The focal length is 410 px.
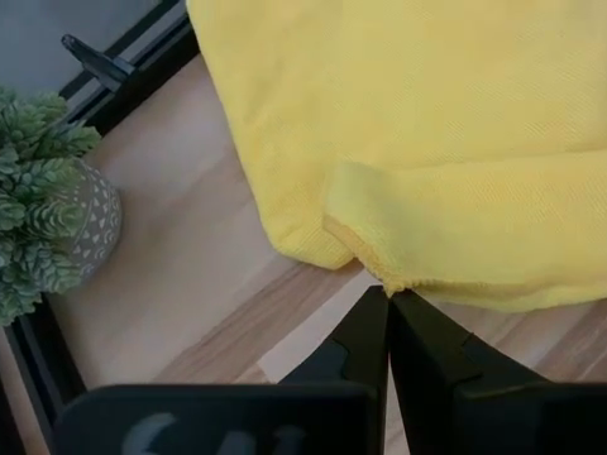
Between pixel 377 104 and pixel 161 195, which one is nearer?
pixel 377 104

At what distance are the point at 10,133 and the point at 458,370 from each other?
251 millimetres

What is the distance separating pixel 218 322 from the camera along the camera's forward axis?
26.2cm

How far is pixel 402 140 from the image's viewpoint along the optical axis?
23.6 cm

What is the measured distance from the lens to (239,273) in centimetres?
26.7

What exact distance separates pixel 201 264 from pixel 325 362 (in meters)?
0.226

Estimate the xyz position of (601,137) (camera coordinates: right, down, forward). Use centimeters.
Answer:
(15.8, -4.8, 20.1)

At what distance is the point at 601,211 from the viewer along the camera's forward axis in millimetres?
179

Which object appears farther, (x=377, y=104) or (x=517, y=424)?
(x=377, y=104)

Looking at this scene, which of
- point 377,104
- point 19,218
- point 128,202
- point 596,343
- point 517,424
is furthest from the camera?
point 128,202

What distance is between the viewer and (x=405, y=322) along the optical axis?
3.17 inches

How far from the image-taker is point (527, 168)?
0.197m

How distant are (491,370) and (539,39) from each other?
9.36 inches

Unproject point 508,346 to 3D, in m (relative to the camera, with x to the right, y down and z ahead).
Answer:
(0.106, 0.062, 0.199)

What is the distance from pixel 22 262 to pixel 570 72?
1.027ft

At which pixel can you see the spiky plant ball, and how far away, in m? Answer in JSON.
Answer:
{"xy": [1, 202], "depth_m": 0.214}

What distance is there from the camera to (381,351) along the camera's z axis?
6.7cm

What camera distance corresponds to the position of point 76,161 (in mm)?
273
